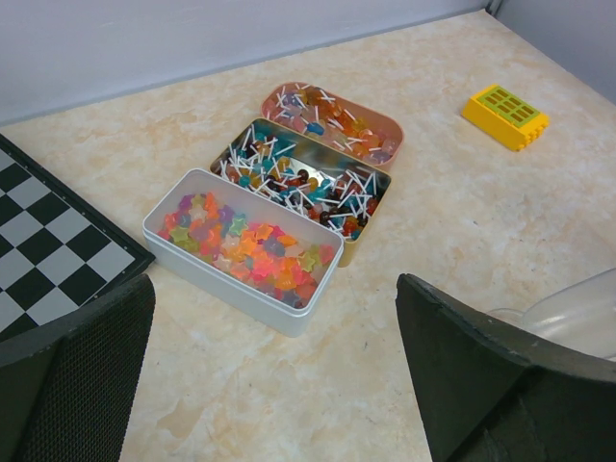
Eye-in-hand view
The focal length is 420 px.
Where along the depth axis is pixel (94, 409), counting from the camera in cm? Answer: 9.5 centimetres from the camera.
Camera distance of pixel (118, 59) in cm? Answer: Maybe 57.8 centimetres.
In the actual world, pixel (94, 409) is how far from pixel (202, 200) in cm? Answer: ~39.3 centimetres
Kindly provide the distance between pixel (246, 292) and pixel (291, 420). I need it in cm. Answer: I get 12.2 centimetres.
Give the depth of pixel (291, 420) relative to the camera. I need it in cm. Answer: It's 37.6 centimetres away.
please estimate depth for pixel (398, 60)
I need it in cm. Answer: Depth: 71.6 centimetres.
depth from camera for pixel (246, 292)
I need it in cm. Answer: 38.7 centimetres.
